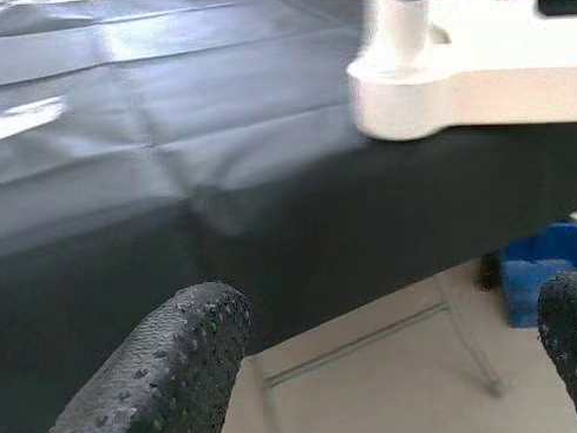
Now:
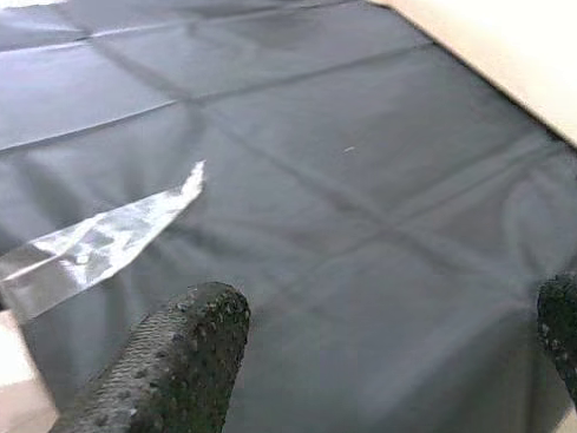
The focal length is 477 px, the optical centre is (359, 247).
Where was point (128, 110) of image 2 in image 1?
[67, 68]
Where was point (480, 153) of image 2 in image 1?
[291, 103]
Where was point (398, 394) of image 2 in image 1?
[65, 231]
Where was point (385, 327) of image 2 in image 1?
[93, 195]
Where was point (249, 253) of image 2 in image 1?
[54, 149]
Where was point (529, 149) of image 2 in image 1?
[338, 101]
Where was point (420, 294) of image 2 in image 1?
[138, 180]
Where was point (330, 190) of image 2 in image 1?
[147, 119]
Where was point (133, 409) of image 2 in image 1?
on the gripper
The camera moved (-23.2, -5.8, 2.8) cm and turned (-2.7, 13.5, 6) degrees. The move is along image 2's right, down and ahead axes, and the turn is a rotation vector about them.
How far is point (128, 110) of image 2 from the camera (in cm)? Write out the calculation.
Same point in image 1: (67, 68)
Lens distortion: small
Corrected for the turn = (67, 68) rotated by (2.7, -13.5, -6) degrees = (-151, 46)
Disparity in x = -151 - 128 = -279 px
Pixels from centre = -151 - 359 = -510 px
Depth = (focal length × move right - pixels from centre × move ahead) / disparity = (477 × (-23.2) - (-510) × 2.8) / (-279) = (-11066.4 - (-1428)) / (-279) = -9638.4 / (-279) = 34.5 cm
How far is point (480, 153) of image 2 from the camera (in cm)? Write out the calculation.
Same point in image 1: (291, 103)
Lens distortion: small
Corrected for the turn = (291, 103) rotated by (2.7, -13.5, -6) degrees = (150, 82)
Disparity in x = 150 - 480 = -330 px
Pixels from centre = 150 - 359 = -209 px
Depth = (focal length × move right - pixels from centre × move ahead) / disparity = (477 × (-23.2) - (-209) × 2.8) / (-330) = (-11066.4 - (-585.2)) / (-330) = -10481.2 / (-330) = 31.8 cm
